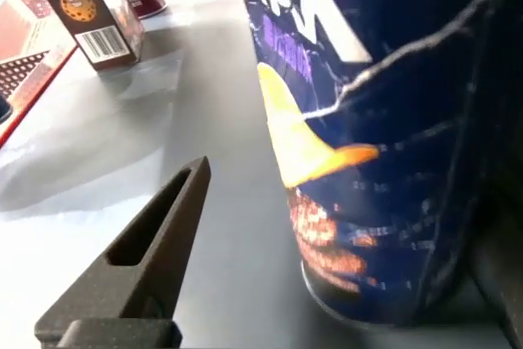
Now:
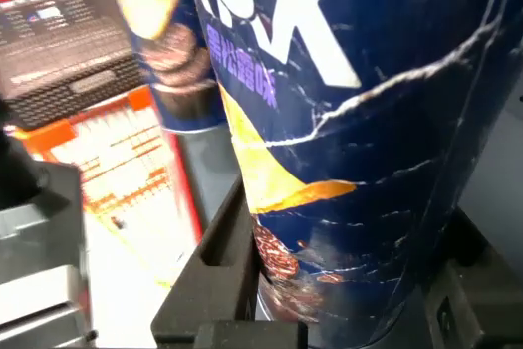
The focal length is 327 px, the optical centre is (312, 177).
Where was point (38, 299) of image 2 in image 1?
out of view
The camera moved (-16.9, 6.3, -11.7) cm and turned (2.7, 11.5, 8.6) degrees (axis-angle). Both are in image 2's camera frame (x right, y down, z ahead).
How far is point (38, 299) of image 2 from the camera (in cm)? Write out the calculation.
Same point in image 1: out of view, so can't triangulate
Depth ≈ 33.0 cm
